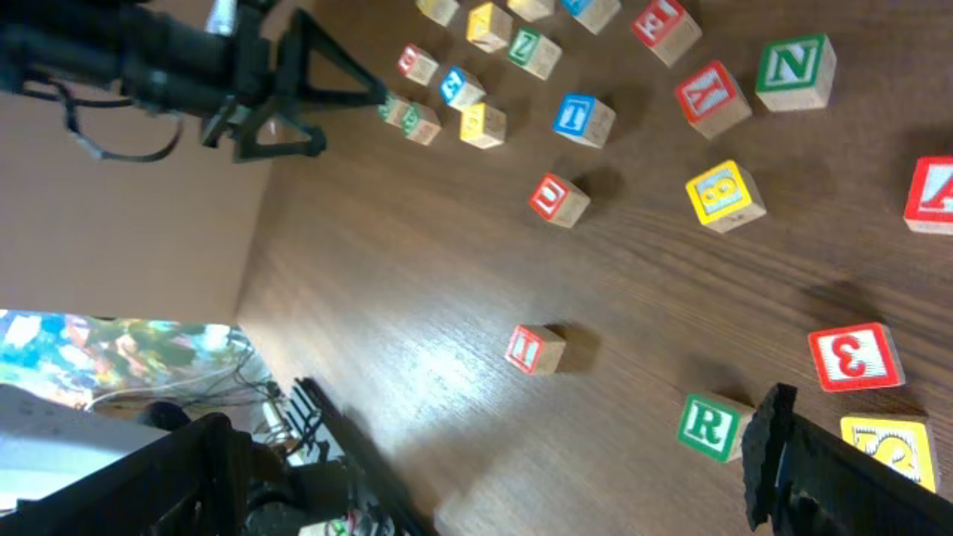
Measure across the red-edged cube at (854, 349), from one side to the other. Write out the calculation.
True span ≈ 3.1 cm
Edges: (851, 326), (861, 389)
Span in the image = sqrt((861 - 851)^2 + (389 - 326)^2) = 64 px
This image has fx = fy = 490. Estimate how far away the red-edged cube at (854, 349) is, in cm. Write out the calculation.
Distance = focal length * true span / span in the image = 490 * 3.1 / 64 = 23.7 cm
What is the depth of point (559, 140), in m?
0.42
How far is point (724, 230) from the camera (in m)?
0.31
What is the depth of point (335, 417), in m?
0.63
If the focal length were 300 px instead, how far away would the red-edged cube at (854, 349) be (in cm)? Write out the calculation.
Distance = focal length * true span / span in the image = 300 * 3.1 / 64 = 14.5 cm
